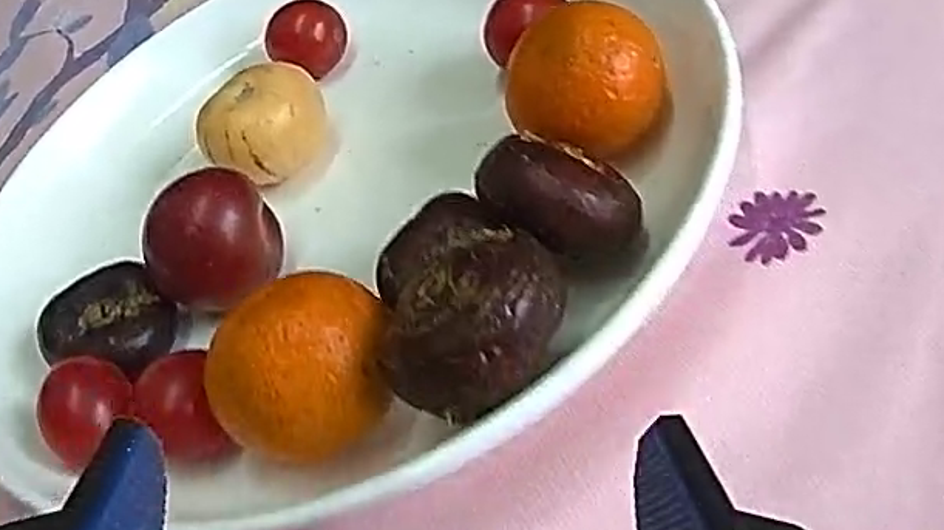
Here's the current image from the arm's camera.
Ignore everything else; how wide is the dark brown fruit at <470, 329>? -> About 4.2 cm.
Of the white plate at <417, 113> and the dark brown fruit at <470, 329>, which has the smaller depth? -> The dark brown fruit.
